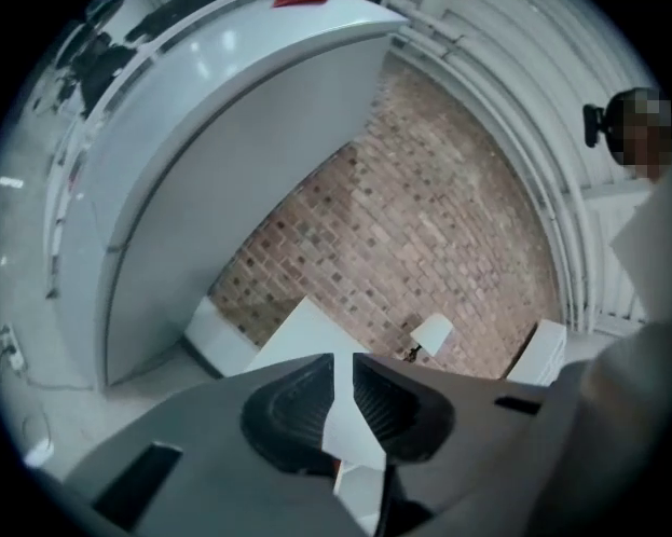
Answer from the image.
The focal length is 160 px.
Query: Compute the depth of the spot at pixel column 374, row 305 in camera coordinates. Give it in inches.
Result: Approximately 30.7 in.
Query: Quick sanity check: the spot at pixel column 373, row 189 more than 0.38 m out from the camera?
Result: Yes
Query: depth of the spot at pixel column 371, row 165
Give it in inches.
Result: I'd say 29.3 in.
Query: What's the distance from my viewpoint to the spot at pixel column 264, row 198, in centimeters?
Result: 55.3 cm from the camera.
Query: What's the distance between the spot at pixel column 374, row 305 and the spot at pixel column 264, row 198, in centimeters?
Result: approx 67.5 cm
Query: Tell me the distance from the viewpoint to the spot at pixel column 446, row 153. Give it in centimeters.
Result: It's roughly 74.7 cm from the lens.
